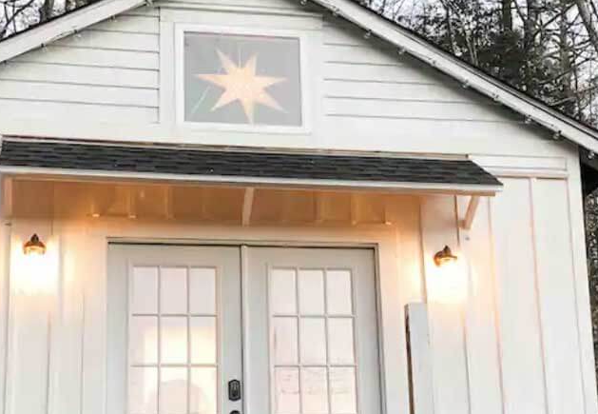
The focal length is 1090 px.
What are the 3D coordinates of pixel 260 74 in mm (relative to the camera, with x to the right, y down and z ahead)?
(-238, -826, 6856)

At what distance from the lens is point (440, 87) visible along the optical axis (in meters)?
7.01

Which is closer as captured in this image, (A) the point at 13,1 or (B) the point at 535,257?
(B) the point at 535,257

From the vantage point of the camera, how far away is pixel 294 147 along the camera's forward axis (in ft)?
22.1

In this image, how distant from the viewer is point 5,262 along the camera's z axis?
20.7ft

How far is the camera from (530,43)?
16.1 meters

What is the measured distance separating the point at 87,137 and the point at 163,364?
1.43m

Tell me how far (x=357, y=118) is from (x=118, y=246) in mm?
1683

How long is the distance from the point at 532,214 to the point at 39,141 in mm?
3058

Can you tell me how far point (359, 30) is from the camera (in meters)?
6.96

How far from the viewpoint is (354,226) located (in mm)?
6773

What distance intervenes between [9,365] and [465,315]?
2700 millimetres

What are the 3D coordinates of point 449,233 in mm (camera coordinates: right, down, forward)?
(932, 165, 6776)

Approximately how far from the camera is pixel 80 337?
629cm

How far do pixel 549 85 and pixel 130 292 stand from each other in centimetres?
1062

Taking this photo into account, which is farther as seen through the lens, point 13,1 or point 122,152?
point 13,1

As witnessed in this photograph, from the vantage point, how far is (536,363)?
21.7ft

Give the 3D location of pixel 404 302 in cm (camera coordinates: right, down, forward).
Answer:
(65, 58, 670)

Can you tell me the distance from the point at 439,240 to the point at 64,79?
2.49 metres

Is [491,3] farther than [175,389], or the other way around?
[491,3]

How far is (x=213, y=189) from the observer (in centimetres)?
626
